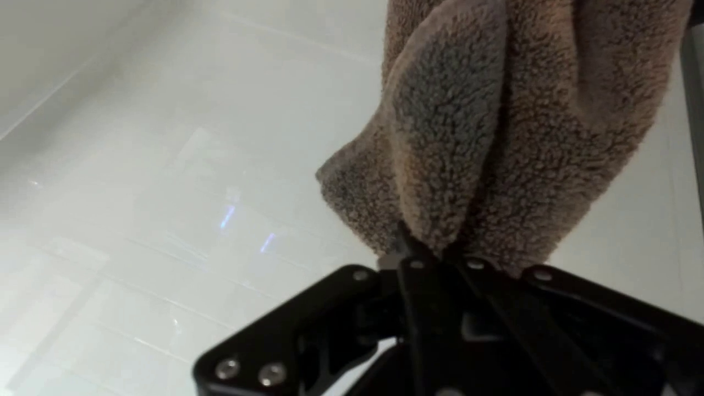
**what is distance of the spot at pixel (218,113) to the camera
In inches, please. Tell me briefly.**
Maybe 56.0 inches.

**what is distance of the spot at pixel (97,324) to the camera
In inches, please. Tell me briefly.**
Maybe 41.9 inches.

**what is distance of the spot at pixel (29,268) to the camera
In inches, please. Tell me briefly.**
Maybe 44.3 inches.

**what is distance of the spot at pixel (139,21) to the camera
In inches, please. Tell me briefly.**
Maybe 62.4 inches.

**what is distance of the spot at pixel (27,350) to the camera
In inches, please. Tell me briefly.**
Maybe 40.5 inches.

